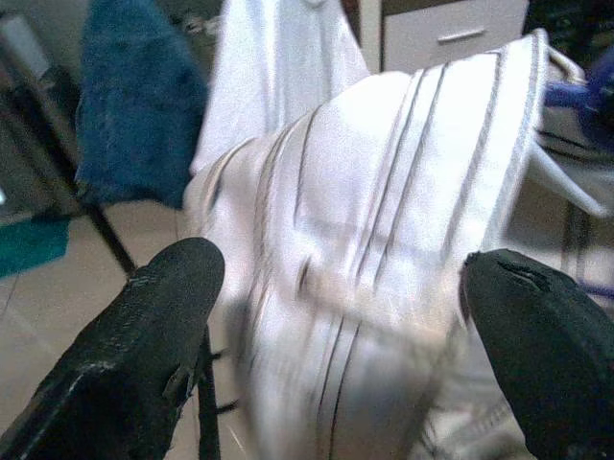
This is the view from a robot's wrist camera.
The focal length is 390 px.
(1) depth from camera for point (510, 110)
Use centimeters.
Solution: Approx. 12.0 centimeters
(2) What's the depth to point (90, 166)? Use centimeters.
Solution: Approx. 40.2 centimeters
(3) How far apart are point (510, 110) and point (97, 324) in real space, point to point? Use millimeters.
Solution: Approx. 123 millimeters
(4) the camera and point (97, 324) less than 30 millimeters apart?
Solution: No
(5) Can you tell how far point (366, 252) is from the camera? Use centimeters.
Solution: Approx. 12.9 centimeters
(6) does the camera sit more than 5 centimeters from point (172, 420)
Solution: Yes
